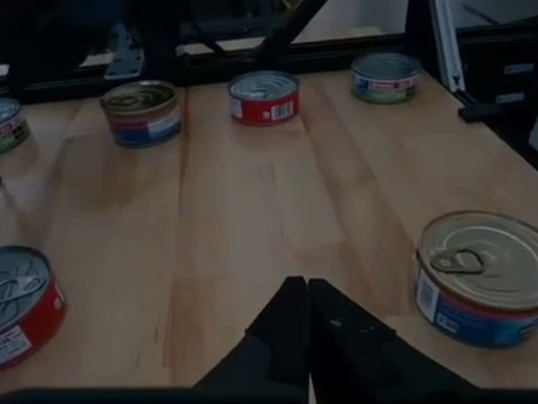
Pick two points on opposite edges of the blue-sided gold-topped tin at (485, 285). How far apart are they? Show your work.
Physical span ≈ 8.9 cm
Opposite edges: (466, 344), (509, 216)
Span in the image = sqrt((509 - 466)^2 + (344 - 216)^2) = 135 px
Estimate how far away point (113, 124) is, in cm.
47.6
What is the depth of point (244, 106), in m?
0.497
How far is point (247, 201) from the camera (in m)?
0.397
